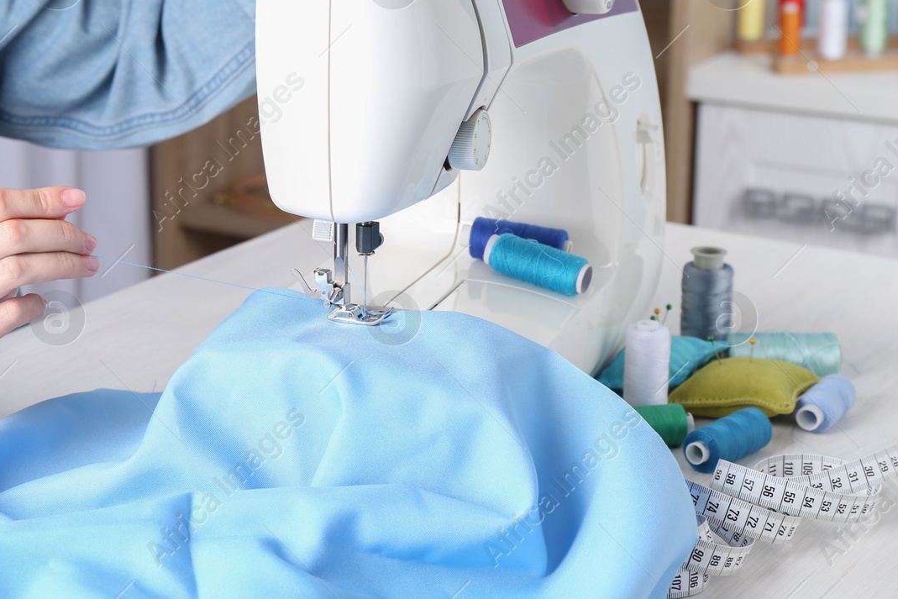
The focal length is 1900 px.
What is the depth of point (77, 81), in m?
1.333
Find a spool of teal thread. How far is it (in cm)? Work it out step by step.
Position in the image: (538, 265)
Endpoints: (485, 247), (589, 281)
Size in the image = √((589 - 485)² + (281 - 247)²) = 109 px
Actual size ≈ 5.9 cm
Distance = focal length × actual size / size in the image = 1900 × 5.9 / 109 = 102.8 cm
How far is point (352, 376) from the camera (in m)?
0.891
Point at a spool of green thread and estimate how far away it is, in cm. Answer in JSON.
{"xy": [875, 13], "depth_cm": 173.5}
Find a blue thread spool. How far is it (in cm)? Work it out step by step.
Position in the image: (792, 349)
Endpoints: (730, 341), (841, 354)
Size in the image = √((841 - 730)² + (354 - 341)²) = 112 px
Actual size ≈ 6.2 cm
Distance = focal length × actual size / size in the image = 1900 × 6.2 / 112 = 105.2 cm
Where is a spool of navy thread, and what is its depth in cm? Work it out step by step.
Position in the image: (514, 228)
Endpoints: (470, 233), (570, 238)
Size in the image = √((570 - 470)² + (238 - 233)²) = 100 px
Actual size ≈ 5.6 cm
Distance = focal length × actual size / size in the image = 1900 × 5.6 / 100 = 106.4 cm
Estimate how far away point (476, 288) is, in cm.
104.1
